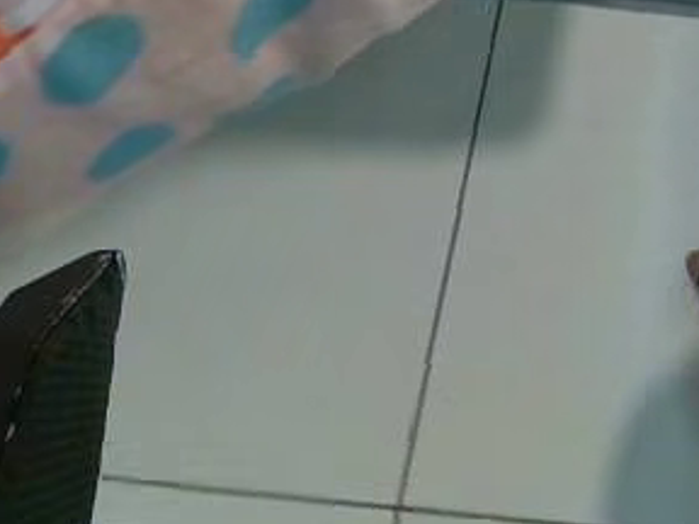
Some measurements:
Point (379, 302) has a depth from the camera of 28.3 inches.
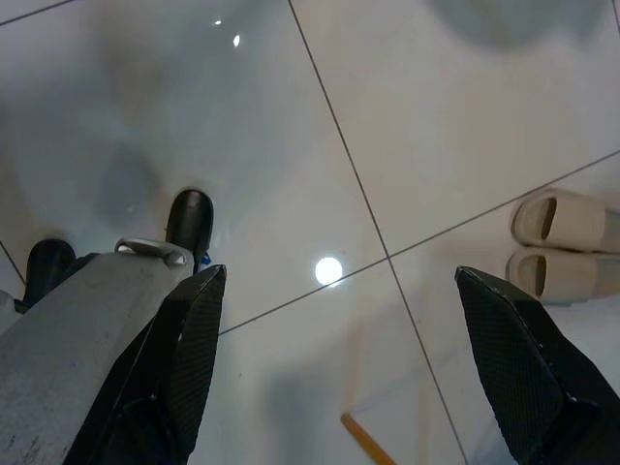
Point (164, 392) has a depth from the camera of 2.7 inches.
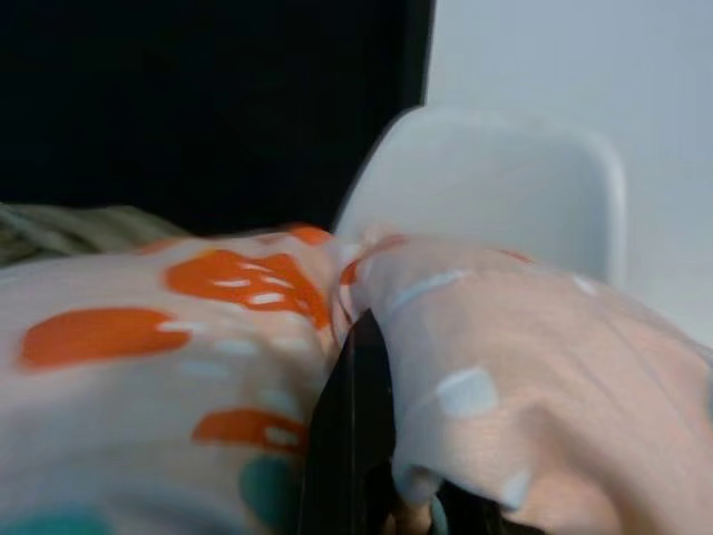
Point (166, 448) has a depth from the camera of 2.6 inches.
